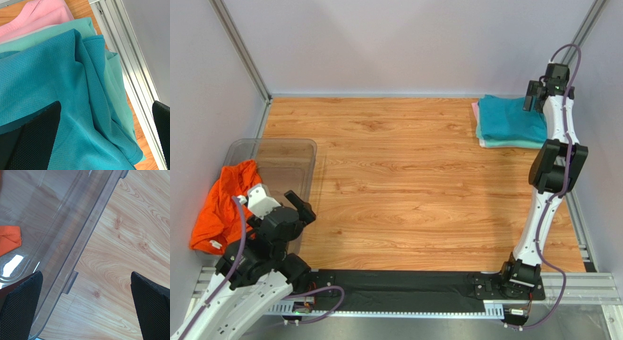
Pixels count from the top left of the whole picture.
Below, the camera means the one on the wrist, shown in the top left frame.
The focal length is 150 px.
TCP lateral offset to the metal rail located at column 129, row 70	Right: 42 mm.
remaining stroke from the jaw tips to the metal rail located at column 129, row 70	128 mm.
